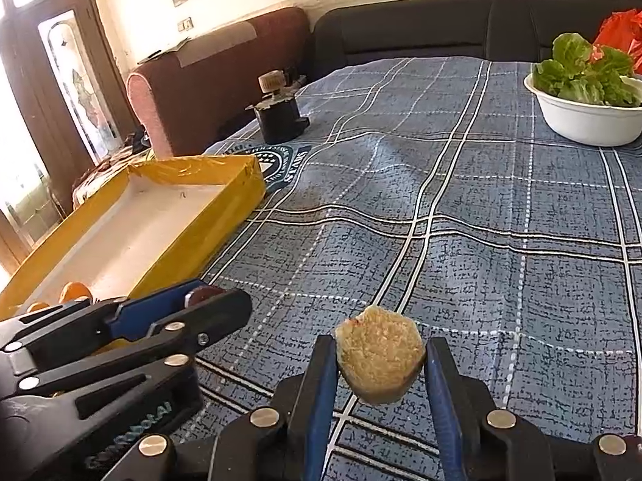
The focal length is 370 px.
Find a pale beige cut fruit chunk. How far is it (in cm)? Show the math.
Position in the image: (380, 354)
Endpoints: (359, 314), (404, 395)
Size in pixels = sqrt((404 - 359)**2 + (395 - 314)**2) = 93 px
Real size ~ 3.1 cm
Depth = focal length * real size / size in pixels = 370 * 3.1 / 93 = 12.3 cm
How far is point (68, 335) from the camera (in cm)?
12.1
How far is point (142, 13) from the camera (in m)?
2.05
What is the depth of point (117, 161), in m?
2.12
